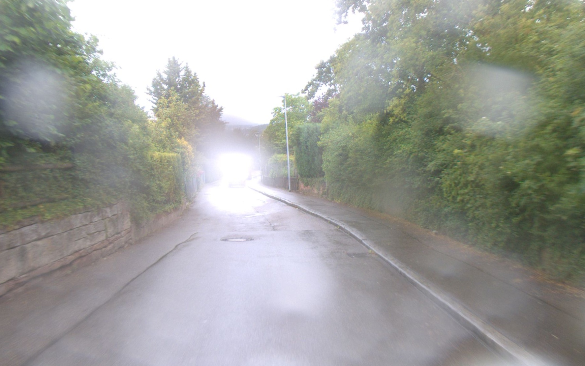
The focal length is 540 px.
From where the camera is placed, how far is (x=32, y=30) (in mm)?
5989

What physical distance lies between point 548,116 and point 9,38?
6.08 metres

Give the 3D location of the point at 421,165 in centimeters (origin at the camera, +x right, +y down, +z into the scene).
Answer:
(279, -36, 1172)

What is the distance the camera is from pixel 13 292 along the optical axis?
6513 millimetres

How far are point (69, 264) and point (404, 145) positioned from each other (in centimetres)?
733

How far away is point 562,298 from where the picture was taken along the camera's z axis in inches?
229

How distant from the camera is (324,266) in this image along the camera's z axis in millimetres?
8855

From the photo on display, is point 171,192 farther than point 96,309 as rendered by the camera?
Yes

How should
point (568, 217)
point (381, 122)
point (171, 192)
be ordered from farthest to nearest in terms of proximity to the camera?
point (171, 192), point (381, 122), point (568, 217)

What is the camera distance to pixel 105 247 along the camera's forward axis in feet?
32.1

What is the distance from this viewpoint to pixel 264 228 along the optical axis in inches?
607

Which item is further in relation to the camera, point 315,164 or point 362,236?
point 315,164

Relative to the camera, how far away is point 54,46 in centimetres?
815

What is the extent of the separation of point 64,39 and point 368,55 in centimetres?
748

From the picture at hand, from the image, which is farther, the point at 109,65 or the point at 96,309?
the point at 109,65

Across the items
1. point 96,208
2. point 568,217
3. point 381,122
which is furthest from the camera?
point 381,122

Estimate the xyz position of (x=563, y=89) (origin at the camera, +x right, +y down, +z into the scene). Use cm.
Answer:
(312, -102, 623)

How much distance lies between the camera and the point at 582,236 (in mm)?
6484

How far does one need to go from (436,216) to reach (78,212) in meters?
7.22

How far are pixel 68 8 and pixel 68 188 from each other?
347 cm

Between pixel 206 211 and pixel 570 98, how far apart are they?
19.4 meters

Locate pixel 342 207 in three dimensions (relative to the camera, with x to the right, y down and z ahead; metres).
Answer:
(1.85, 0.87, 20.06)

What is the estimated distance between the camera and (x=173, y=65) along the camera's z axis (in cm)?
7909
